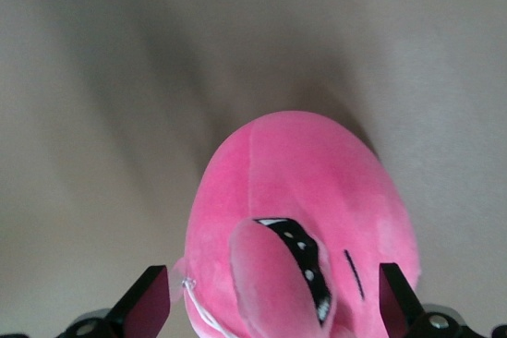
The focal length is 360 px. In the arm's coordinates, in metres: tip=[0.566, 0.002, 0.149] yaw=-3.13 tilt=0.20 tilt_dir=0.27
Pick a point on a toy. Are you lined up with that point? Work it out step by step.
Toy: pixel (298, 214)
Going straight down, the gripper lands at: (274, 270)
Error right in the picture: about 0.007 m
Error up in the picture: about 0.018 m
Picture right, in the arm's axes = (cos(yaw), sin(yaw)) = (cos(-3.13), sin(-3.13)) = (-1.000, -0.012)
Picture up, in the arm's axes = (-sin(yaw), cos(yaw)) = (0.012, -1.000)
Move = error right * picture right + error up * picture up = 0.007 * (-1.000, -0.012) + 0.018 * (0.012, -1.000) = (-0.007, -0.018) m
Goal = tip + move = (0.566, 0.002) + (-0.007, -0.018) = (0.559, -0.016) m
Distance to move = sqrt((-0.007)^2 + (-0.018)^2) = 0.019 m
Lined up (within 0.02 m)? 0.019 < 0.02, so yes
